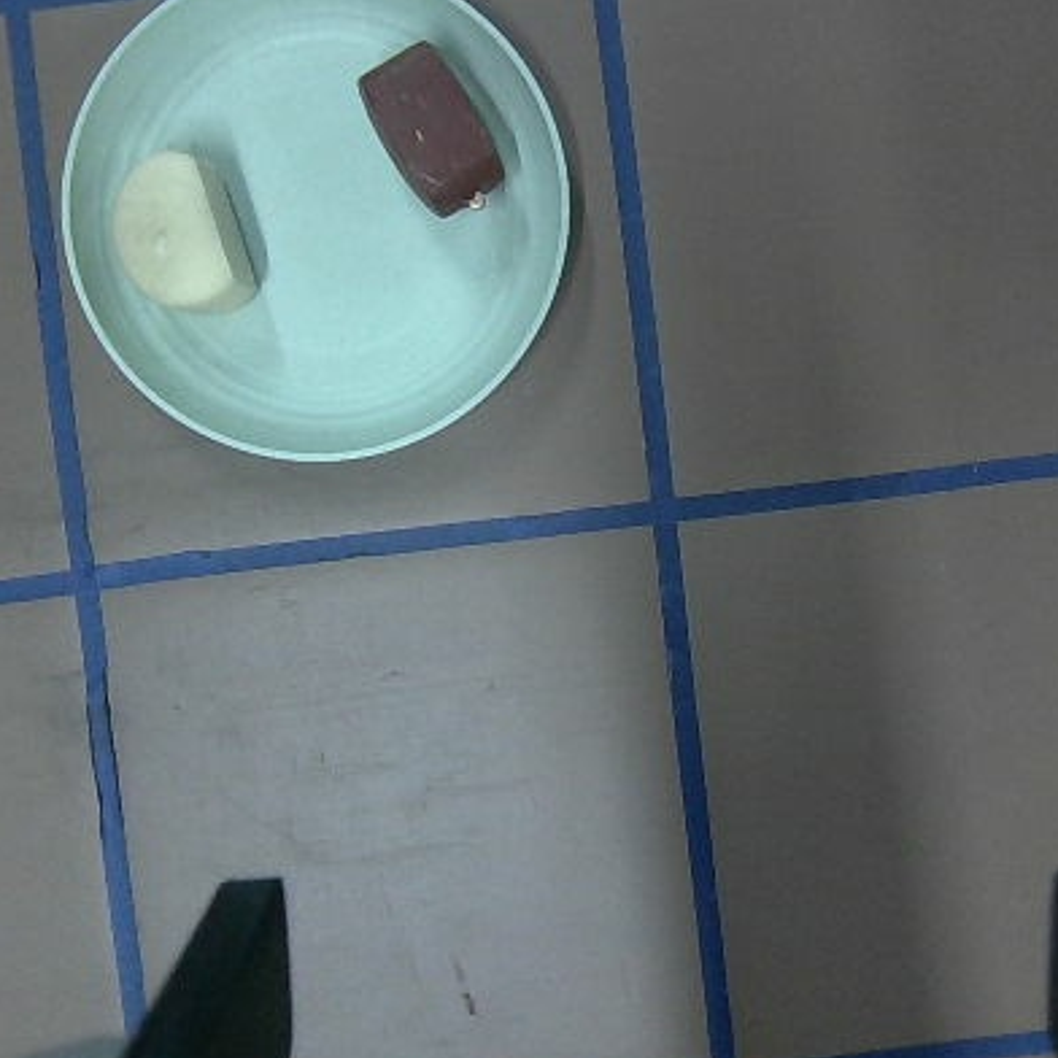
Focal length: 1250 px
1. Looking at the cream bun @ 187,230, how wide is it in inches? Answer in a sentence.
I'd say 1.8 inches.
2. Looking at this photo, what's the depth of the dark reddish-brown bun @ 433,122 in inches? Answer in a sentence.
The depth is 18.6 inches.
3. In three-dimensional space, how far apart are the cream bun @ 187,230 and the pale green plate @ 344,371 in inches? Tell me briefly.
Best guess: 3.2 inches.
